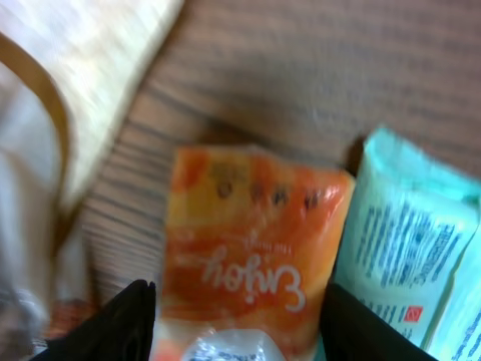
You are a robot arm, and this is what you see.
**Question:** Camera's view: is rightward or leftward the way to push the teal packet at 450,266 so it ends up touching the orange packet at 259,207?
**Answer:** leftward

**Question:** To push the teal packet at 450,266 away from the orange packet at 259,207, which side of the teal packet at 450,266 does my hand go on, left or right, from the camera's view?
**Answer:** left

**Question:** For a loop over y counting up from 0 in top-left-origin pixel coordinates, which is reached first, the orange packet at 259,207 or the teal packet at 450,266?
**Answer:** the orange packet

